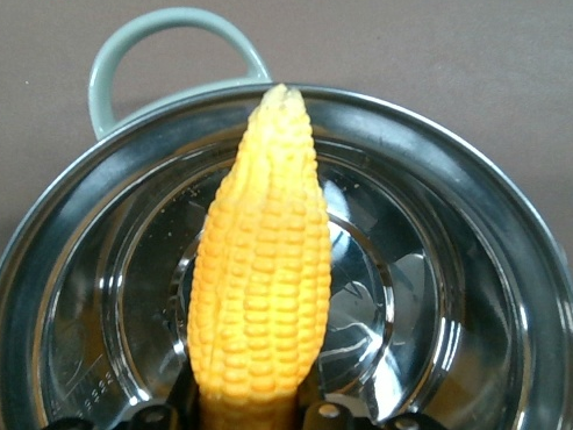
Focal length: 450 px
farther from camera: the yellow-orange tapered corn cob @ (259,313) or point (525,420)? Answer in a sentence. Comparing how far the yellow-orange tapered corn cob @ (259,313) and point (525,420) are from the camera, the farther is point (525,420).
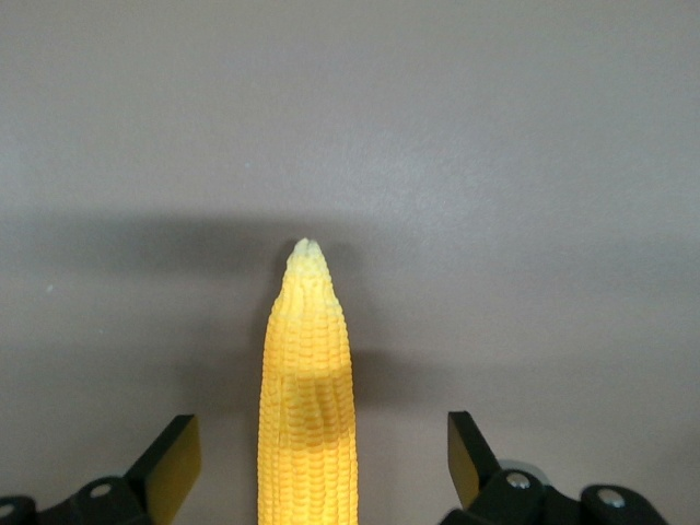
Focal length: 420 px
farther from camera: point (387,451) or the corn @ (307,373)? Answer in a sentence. Comparing how far point (387,451) and the corn @ (307,373) are from the camera, the farther is point (387,451).
